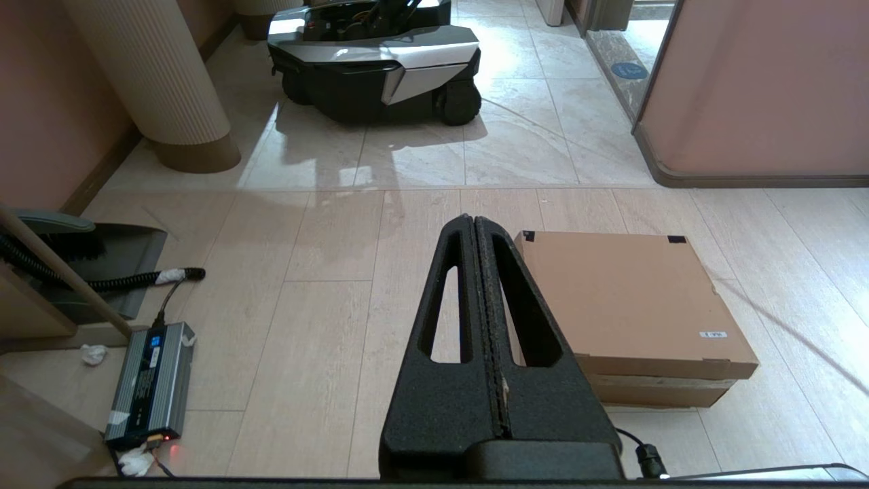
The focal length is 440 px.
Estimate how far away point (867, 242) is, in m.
1.06
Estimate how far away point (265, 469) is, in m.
0.74
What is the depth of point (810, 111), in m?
1.00
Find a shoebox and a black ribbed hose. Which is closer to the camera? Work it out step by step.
Shoebox: pixel (659, 345), depth ≈ 72.6 cm
Black ribbed hose: pixel (131, 282), depth ≈ 98.5 cm
Depths: 72.6 < 98.5
Closer: shoebox
